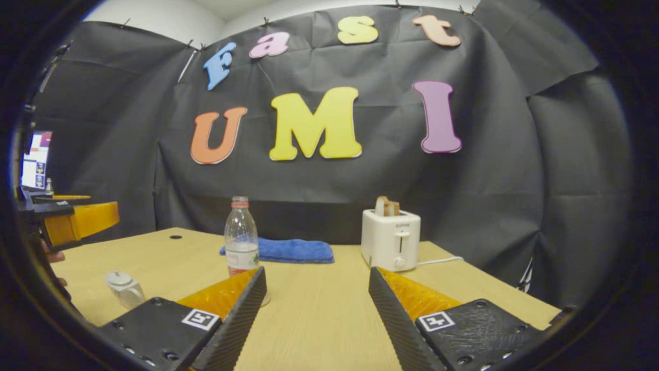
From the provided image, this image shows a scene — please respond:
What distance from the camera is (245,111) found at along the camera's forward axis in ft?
2.637

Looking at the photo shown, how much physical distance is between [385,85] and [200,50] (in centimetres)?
141.3

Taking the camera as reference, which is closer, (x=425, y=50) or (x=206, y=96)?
(x=425, y=50)

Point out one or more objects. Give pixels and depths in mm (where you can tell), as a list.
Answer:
- teapot (124,287)
- bottle (242,244): 306 mm

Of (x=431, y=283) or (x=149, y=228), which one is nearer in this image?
(x=431, y=283)

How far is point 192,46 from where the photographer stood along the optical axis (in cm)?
96.3

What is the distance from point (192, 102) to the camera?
90.1cm

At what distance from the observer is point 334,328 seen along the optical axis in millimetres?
251

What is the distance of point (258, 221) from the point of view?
0.740 m

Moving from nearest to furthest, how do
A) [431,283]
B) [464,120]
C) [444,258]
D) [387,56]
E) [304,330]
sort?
[304,330] → [431,283] → [444,258] → [464,120] → [387,56]

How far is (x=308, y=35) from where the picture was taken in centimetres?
79.4

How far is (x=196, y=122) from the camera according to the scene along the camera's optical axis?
2.831 ft

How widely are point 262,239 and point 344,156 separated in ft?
1.435

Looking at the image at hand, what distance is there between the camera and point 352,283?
42.1 cm

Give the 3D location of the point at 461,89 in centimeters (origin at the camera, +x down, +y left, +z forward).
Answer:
(-40.1, -50.1, 57.9)

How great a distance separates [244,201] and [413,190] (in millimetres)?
521

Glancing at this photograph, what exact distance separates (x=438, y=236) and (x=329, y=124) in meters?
0.592

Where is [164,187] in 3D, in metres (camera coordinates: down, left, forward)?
(0.022, 0.891, 0.866)
